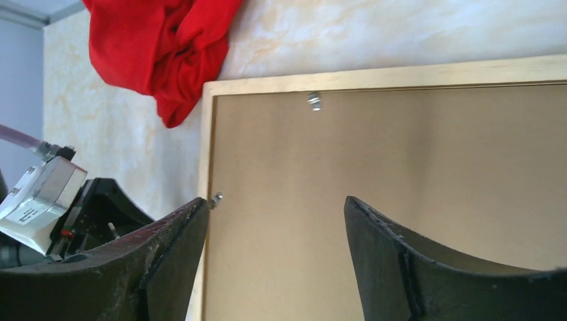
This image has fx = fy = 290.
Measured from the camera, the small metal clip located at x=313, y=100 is 262 millimetres away.
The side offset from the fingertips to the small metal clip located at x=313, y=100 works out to 31 millimetres right.
